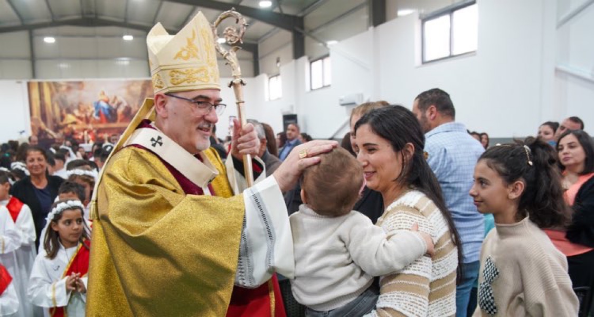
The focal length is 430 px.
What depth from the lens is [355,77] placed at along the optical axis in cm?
1145

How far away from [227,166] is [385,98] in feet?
28.9

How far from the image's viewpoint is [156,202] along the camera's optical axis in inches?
52.6

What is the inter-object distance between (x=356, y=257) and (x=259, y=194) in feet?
1.16

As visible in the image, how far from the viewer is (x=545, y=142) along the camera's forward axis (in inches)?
83.2

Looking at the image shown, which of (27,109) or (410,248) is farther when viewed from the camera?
(27,109)

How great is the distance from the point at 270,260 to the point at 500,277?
1.16 metres

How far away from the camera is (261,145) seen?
3.48 metres

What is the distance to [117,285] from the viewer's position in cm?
145

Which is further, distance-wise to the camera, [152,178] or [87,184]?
[87,184]

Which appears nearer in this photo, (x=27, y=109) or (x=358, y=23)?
(x=358, y=23)

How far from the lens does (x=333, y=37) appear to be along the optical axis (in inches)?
498

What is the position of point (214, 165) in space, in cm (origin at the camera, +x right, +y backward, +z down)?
(-39, -205, 3)

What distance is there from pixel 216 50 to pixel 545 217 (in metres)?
1.71

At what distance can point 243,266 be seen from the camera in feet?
4.34

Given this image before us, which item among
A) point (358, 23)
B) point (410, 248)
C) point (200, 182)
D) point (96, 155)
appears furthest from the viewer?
point (358, 23)

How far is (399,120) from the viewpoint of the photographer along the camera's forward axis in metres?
1.51

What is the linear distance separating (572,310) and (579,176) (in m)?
1.90

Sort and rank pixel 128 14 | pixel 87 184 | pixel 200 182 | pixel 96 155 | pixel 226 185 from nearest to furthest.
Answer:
pixel 200 182 → pixel 226 185 → pixel 87 184 → pixel 96 155 → pixel 128 14

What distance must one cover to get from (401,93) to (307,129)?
579 centimetres

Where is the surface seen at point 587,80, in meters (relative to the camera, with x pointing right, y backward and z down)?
(4.01, -5.91, -1.07)

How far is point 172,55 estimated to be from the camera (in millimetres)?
1740

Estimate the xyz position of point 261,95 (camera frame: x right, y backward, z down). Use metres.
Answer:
(-1.57, -18.98, -2.79)
